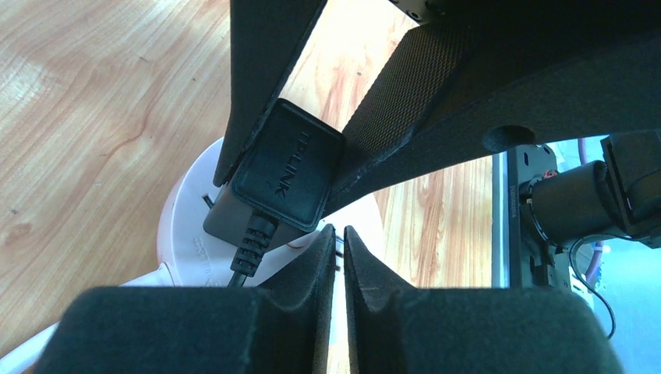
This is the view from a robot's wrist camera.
Estimate how far from the lens the spot at (640,312) is. Answer in cm. Answer: 35.6
Taking the spot at (292,113) as the reference, how far behind it is the spot at (35,191) in depth? Answer in cm. Answer: 3.4
Say the depth of the spot at (496,262). Answer in cm. Answer: 26.4
Distance from the spot at (640,312) to the spot at (35,191)? Answer in cm. Answer: 51.3
Could you work out the distance between the spot at (292,113) and the spot at (496,262)? Answer in cm. Answer: 23.2
Now find how far the spot at (289,287) is from the spot at (38,112). Answer in cm. Answer: 13.8
